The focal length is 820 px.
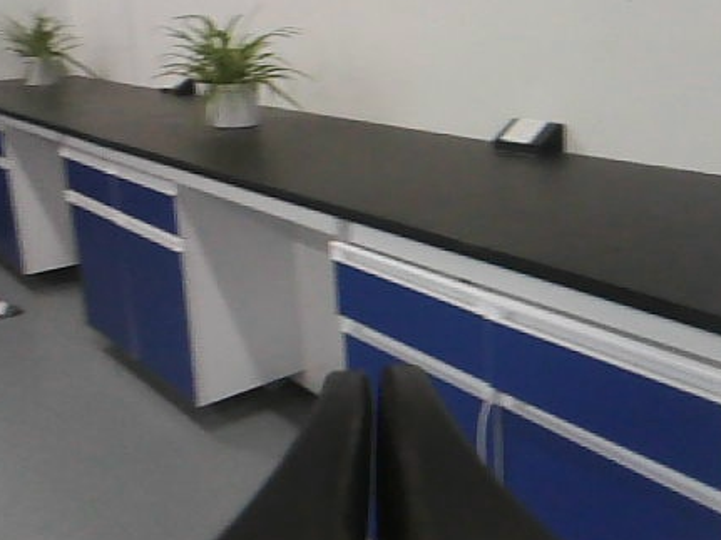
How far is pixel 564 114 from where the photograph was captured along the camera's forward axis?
65.78 inches

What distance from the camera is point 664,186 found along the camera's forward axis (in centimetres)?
141.2

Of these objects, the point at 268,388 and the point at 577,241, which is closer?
the point at 577,241

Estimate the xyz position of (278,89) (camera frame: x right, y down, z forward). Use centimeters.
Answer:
(-24.8, -54.2, 245.5)

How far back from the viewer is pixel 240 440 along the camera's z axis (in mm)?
2082

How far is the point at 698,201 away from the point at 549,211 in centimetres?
23.8

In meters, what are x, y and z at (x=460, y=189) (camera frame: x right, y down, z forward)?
(0.178, -0.143, 1.464)

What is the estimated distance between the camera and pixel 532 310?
1094 millimetres

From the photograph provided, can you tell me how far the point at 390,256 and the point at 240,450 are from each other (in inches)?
35.53

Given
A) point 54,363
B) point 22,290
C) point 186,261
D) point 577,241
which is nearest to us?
point 577,241

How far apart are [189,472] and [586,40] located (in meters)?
1.29

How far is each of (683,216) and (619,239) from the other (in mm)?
159

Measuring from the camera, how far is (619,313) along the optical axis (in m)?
0.98

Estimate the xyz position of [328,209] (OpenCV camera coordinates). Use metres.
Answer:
(-0.057, -0.105, 1.440)

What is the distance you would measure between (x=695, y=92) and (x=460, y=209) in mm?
487

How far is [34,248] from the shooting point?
3246mm

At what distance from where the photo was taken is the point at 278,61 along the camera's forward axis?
2478mm

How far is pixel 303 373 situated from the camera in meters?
2.35

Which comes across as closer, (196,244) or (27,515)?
(27,515)

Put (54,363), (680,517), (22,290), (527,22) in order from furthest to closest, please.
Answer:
(22,290), (54,363), (527,22), (680,517)

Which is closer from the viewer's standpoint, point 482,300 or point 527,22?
point 482,300

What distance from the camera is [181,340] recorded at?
218.2 cm

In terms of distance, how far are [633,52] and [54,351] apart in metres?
1.98
